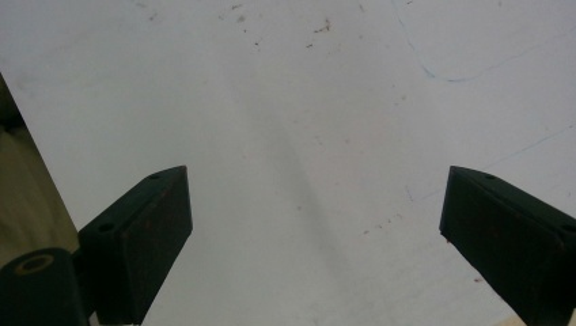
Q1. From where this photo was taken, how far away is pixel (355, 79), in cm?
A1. 23.4 cm

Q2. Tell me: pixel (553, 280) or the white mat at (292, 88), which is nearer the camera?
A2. Pixel (553, 280)

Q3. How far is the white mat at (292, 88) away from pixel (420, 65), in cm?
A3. 10.4 cm

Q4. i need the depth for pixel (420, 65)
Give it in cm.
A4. 23.6 cm

